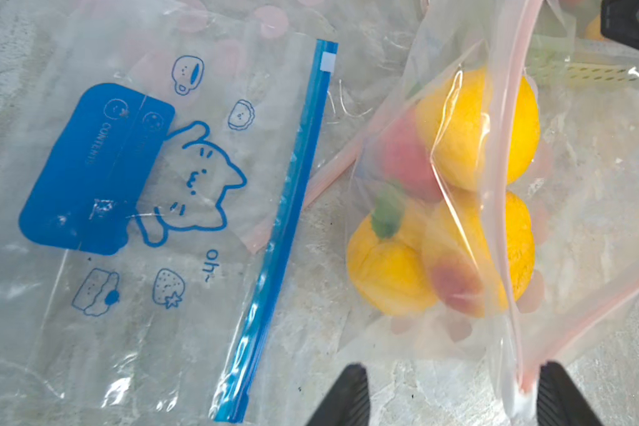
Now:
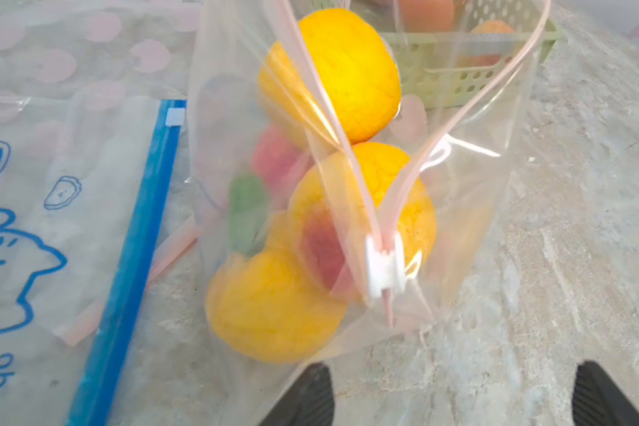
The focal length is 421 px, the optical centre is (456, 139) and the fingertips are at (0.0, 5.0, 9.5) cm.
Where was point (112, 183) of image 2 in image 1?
[277, 115]
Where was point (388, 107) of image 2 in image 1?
[524, 167]
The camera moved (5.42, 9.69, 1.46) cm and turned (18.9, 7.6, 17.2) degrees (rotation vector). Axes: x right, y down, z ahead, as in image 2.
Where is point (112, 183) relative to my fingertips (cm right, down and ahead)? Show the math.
Same point in image 1: (277, 115)
Lens distortion: small
With the camera's turn undone = (277, 115) rotated by (-18.9, -7.6, -17.2) degrees = (217, 330)
Parallax in y = 330 − 183 = 147 px
Pixels from centre = 330 − 139 = 191 px
Depth = (focal length × move down − pixels from centre × move ahead) ÷ parallax = (421 × 9.69 − 191 × 1.46) ÷ 147 = (4079.49 − 278.86) ÷ 147 = 3800.63 ÷ 147 = 25.9 cm
Right of the camera = (x − centre x) × depth ÷ focal length = (112 − 456) × 25.9 ÷ 421 = -21.2 cm
Down from the camera = (y − centre y) × depth ÷ focal length = (183 − 139) × 25.9 ÷ 421 = 2.7 cm
From the fingertips = (right, down, depth) − fingertips = (-21.2, 2.7, 25.9) − (0.0, 5.0, 9.5) = (-21.2, -2.3, 16.4) cm
If I closed now, would that point be between the fingertips? no
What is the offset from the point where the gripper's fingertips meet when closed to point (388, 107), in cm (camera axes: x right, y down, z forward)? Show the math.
Same point in image 1: (524, 167)
Lens distortion: small
With the camera's turn undone = (524, 167) rotated by (-18.9, -7.6, -17.2) degrees = (498, 297)
Parallax in y = 297 − 107 = 190 px
Pixels from centre = 297 − 139 = 158 px
Depth = (focal length × move down − pixels from centre × move ahead) ÷ parallax = (421 × 9.69 − 158 × 1.46) ÷ 190 = (4079.49 − 230.68) ÷ 190 = 3848.81 ÷ 190 = 20.3 cm
Right of the camera = (x − centre x) × depth ÷ focal length = (388 − 456) × 20.3 ÷ 421 = -3.3 cm
Down from the camera = (y − centre y) × depth ÷ focal length = (107 − 139) × 20.3 ÷ 421 = -1.5 cm
From the fingertips = (right, down, depth) − fingertips = (-3.3, -1.5, 20.3) − (0.0, 5.0, 9.5) = (-3.3, -6.5, 10.8) cm
If I closed now, would that point be between the fingertips? no
